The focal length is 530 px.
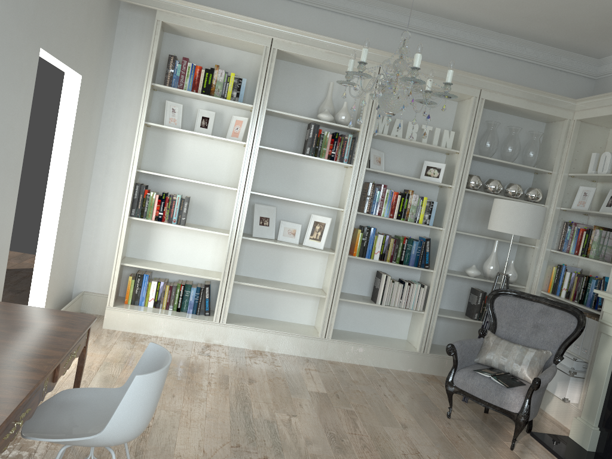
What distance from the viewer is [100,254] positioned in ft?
15.9

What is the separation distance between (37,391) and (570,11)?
15.1ft

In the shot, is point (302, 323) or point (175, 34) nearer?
point (175, 34)

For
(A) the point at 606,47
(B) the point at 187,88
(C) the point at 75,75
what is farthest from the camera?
(A) the point at 606,47

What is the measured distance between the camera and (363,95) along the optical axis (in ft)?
16.2

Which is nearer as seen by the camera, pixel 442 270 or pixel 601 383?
pixel 601 383

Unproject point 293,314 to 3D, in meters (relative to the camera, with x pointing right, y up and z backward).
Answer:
(-0.12, -0.83, -5.19)

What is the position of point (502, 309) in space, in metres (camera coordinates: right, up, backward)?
(1.61, -0.66, -4.32)

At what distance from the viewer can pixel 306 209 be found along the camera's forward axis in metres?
5.09

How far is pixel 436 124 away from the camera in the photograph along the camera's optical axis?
520 cm

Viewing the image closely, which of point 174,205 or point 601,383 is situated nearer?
point 601,383

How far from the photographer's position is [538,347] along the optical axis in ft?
13.3

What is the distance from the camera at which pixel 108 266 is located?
4865mm

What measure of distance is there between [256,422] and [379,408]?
42.3 inches

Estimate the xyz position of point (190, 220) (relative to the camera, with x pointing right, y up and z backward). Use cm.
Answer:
(-107, 9, -494)

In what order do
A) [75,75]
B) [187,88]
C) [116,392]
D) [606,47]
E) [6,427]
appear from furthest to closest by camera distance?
1. [606,47]
2. [187,88]
3. [75,75]
4. [116,392]
5. [6,427]

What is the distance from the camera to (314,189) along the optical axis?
5087 mm

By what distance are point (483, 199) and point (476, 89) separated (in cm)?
114

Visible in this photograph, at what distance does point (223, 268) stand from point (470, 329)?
2.66 metres

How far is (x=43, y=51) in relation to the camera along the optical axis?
3.10 metres

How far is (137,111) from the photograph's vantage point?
15.6 ft

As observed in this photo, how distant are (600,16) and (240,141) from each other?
10.3 feet

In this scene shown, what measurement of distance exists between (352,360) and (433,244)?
137 cm
